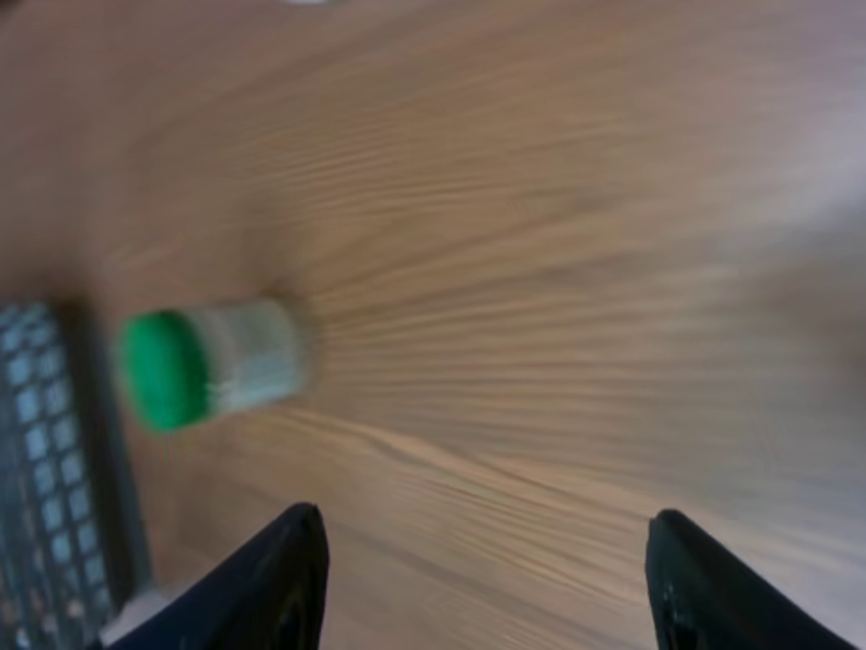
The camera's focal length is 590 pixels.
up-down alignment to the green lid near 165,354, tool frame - Down 0.070 metres.
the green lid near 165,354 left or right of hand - Left.
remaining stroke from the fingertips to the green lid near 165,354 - 0.195 metres.
